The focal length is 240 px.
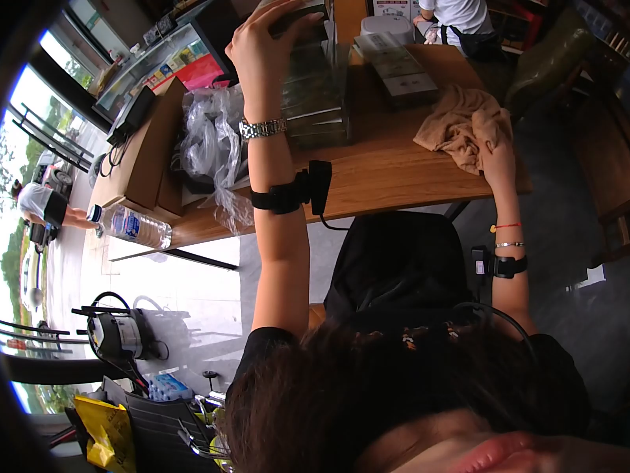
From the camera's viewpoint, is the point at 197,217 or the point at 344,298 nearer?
the point at 197,217

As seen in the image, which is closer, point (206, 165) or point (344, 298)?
point (206, 165)

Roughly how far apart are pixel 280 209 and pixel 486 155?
0.355 meters

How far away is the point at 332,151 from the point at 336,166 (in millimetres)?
36

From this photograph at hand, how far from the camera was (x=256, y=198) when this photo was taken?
294 millimetres

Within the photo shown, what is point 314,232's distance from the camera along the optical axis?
1.253 m

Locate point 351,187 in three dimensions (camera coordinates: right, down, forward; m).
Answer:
(0.064, -0.087, 0.421)

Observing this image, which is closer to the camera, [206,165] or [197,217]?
[206,165]

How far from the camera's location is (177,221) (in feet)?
1.707

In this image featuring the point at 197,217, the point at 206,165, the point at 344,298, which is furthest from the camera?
the point at 344,298

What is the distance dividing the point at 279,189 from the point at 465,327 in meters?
0.270

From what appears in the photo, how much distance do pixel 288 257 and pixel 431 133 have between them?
343 millimetres

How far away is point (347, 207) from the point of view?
16.24 inches

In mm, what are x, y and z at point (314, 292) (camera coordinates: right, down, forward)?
(-4, 267, 1151)

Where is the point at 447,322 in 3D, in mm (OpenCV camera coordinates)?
(151, 102, 240)

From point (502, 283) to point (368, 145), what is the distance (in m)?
0.352

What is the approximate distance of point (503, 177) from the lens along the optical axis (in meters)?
0.303

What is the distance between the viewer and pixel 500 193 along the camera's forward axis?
30.4 cm

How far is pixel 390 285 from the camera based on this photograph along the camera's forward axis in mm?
484

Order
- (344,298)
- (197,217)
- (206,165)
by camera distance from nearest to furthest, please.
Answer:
(206,165) < (197,217) < (344,298)

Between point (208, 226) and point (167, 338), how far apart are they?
1391mm

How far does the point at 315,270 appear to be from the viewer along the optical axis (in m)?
1.172

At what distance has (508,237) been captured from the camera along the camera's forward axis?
0.301 meters
